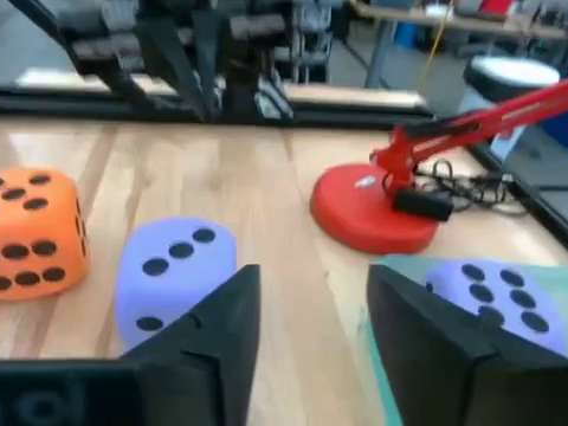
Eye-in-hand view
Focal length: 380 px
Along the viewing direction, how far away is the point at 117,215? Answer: approximately 0.401m
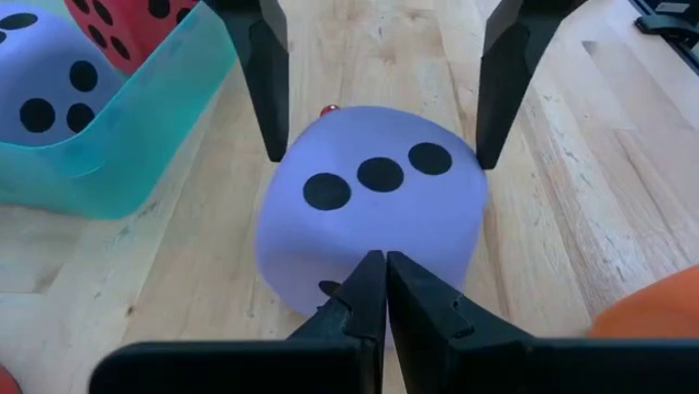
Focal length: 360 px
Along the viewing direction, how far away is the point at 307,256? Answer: approximately 0.119m
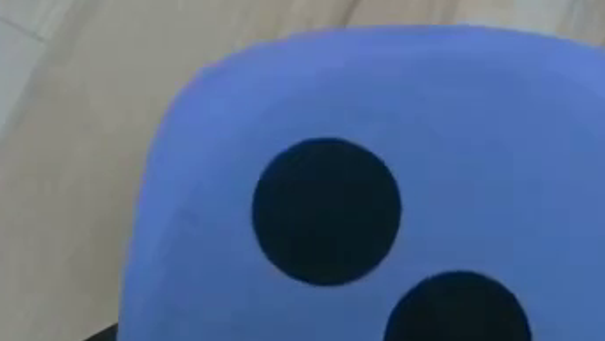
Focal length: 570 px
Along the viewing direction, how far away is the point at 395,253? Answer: approximately 0.062m
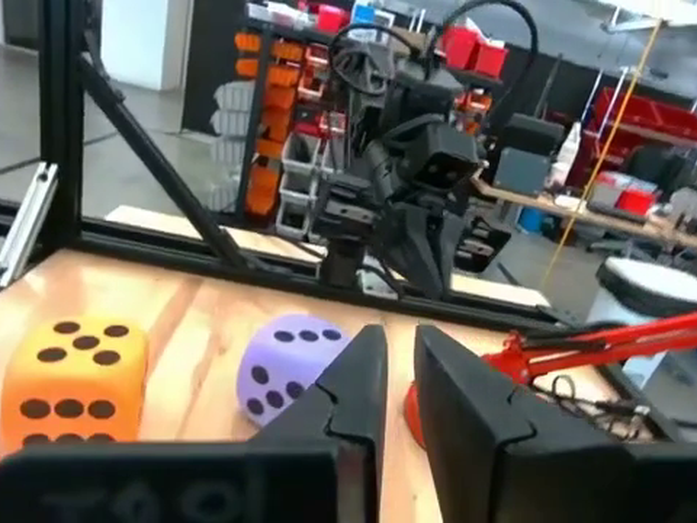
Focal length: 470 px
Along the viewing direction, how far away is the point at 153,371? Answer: approximately 0.433m
